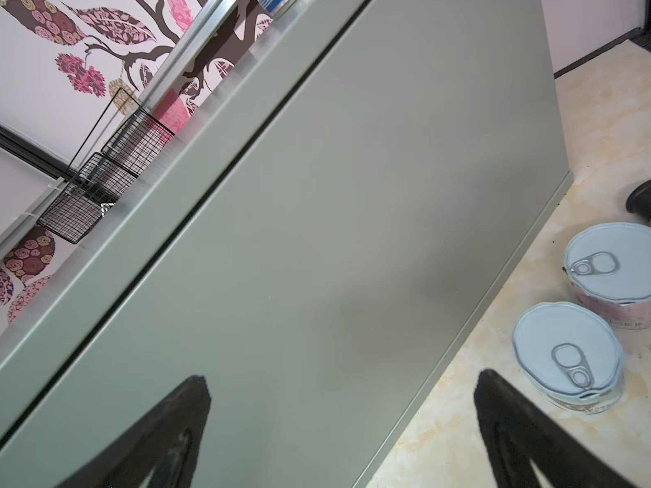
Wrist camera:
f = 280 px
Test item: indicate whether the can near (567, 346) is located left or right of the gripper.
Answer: right
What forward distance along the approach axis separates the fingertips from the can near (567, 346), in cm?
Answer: about 10.4 cm
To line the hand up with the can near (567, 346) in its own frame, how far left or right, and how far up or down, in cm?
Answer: 19.5 cm right, 10.2 cm down
